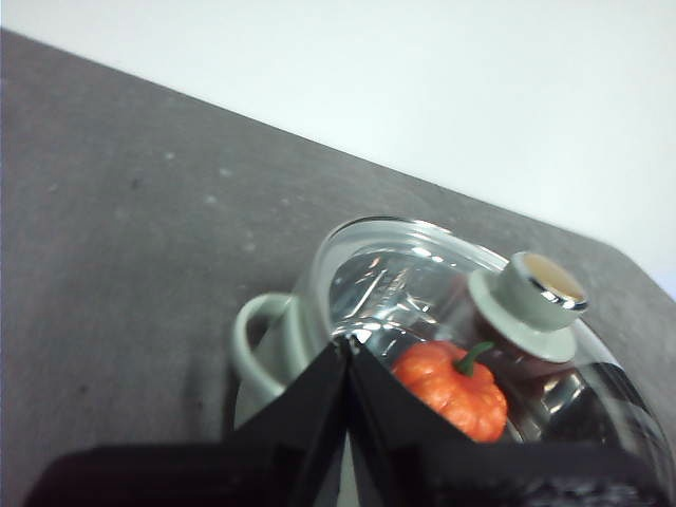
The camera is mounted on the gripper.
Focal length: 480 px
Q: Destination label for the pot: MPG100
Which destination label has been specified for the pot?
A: The destination label specified for the pot is MPG100.
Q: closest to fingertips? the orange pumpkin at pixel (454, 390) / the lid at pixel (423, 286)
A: the orange pumpkin
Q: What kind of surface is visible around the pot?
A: The surface around the pot is dark grey with a few light specks.
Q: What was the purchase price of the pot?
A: The photo cannot show this.
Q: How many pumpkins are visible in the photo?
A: One pumpkin.
